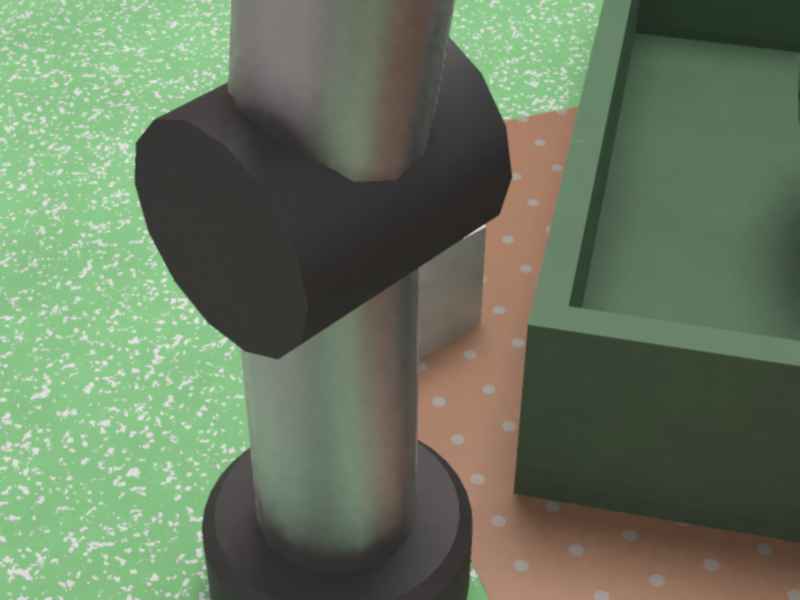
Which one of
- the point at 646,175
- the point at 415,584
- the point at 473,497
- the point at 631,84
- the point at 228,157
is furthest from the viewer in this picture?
the point at 631,84

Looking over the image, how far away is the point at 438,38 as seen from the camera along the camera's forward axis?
0.29m

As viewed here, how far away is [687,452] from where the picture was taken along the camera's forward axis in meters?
0.44

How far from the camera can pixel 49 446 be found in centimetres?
48.5

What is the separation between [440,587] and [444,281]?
0.429ft

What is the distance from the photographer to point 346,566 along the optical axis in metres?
0.40

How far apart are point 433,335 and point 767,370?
5.48 inches

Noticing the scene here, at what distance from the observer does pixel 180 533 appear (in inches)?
18.00

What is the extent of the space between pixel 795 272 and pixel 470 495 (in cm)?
16.7

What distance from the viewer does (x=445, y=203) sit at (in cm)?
32.7

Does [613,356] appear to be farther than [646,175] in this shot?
No

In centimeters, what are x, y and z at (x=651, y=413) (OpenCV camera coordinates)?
(7.5, 3.4, 43.2)

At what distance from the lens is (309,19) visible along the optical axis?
0.28 meters

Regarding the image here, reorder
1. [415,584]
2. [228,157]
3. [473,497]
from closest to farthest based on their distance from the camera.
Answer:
[228,157]
[415,584]
[473,497]

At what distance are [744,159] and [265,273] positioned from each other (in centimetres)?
34.1

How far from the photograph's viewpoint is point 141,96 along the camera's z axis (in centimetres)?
64.2

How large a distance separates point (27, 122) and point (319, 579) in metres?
0.31

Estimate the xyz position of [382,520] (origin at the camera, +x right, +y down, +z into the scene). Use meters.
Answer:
(-0.005, 0.060, 0.394)

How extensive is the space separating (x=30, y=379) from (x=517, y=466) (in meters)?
0.18

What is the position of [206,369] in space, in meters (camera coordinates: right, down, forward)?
(-0.069, 0.025, 0.513)

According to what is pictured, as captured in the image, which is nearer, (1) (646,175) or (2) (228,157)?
(2) (228,157)

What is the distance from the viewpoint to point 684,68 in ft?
2.15

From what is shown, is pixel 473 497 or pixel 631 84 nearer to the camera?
pixel 473 497
